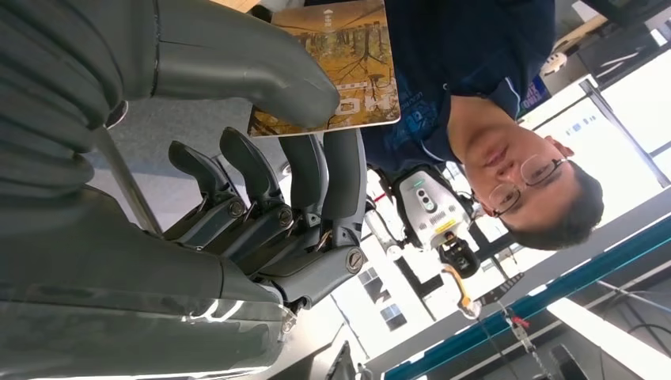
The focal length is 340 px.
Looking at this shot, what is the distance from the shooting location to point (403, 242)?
6.003ft

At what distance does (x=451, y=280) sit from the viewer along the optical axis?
170.1 cm

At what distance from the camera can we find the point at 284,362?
16.160 ft
